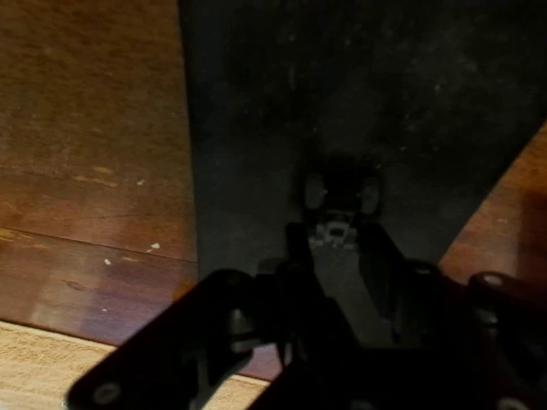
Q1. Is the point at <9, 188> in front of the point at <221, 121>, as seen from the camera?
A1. no

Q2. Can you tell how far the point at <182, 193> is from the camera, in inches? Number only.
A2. 7.3

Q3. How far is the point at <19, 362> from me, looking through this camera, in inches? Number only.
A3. 15.0

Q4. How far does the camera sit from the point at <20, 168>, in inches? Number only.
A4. 7.1

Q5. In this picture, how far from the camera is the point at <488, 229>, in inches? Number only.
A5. 7.3

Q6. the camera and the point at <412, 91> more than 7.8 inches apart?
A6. no

